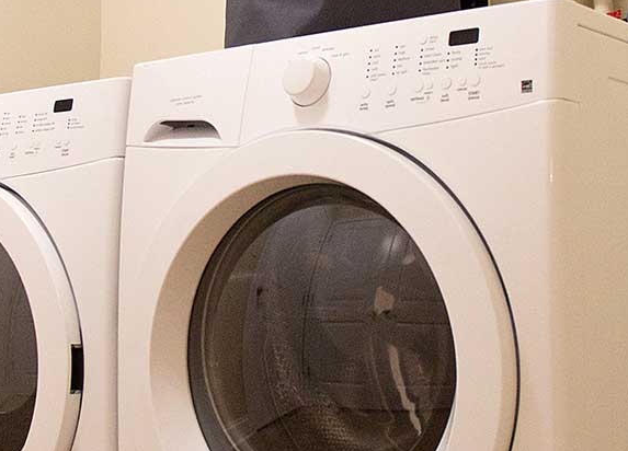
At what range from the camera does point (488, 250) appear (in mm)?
1115

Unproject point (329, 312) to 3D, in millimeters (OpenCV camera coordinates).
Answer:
(17, 95, 1241)

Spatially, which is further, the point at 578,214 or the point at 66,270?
the point at 66,270

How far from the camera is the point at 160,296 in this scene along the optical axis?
133 centimetres

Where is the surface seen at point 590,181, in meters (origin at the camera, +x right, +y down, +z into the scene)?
(0.27, -0.04, 1.14)

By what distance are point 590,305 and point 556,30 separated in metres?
0.27

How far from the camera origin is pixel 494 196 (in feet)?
3.66

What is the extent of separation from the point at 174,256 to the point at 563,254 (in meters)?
0.46

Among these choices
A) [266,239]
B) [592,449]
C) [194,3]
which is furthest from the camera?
[194,3]

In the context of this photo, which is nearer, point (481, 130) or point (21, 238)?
point (481, 130)

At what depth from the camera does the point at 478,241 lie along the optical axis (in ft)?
3.66

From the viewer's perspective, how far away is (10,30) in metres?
2.28

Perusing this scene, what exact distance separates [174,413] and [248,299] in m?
0.16

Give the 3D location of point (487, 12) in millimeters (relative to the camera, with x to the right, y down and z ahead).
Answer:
(173, -213, 1155)

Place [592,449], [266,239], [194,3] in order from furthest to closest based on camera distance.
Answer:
[194,3], [266,239], [592,449]

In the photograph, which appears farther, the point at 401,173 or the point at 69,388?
the point at 69,388

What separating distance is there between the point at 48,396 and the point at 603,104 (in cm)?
76

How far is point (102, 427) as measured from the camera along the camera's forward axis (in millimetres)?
1402

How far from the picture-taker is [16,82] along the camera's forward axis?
229cm

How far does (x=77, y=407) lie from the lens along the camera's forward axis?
143 cm

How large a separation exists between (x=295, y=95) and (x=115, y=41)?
1.32 meters

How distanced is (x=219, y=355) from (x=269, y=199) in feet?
0.64

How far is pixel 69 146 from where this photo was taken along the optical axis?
4.94 feet
